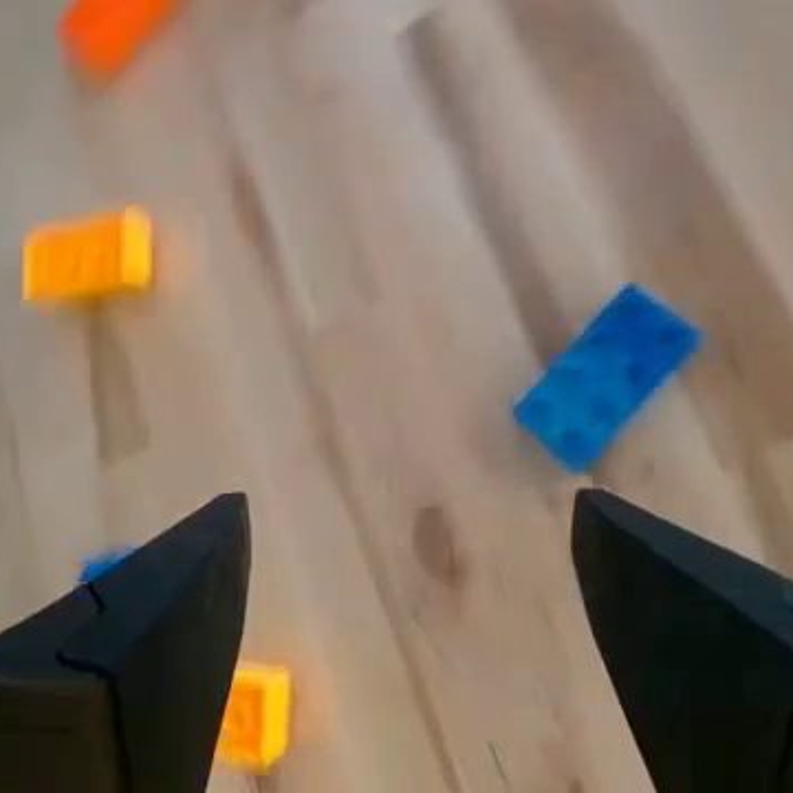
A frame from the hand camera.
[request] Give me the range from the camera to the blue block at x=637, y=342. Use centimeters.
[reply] It's roughly 25.1 centimeters from the lens.
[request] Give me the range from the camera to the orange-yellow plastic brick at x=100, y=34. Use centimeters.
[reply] It's roughly 37.3 centimeters from the lens.
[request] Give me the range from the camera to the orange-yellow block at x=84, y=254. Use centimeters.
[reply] It's roughly 34.9 centimeters from the lens.
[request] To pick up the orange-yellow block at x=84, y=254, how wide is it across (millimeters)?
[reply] I'd put it at 38 millimeters.
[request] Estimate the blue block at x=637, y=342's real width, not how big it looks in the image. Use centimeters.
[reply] 3.1 centimeters or so.
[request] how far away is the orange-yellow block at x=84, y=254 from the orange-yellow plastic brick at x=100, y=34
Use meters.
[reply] Estimated: 0.124 meters.
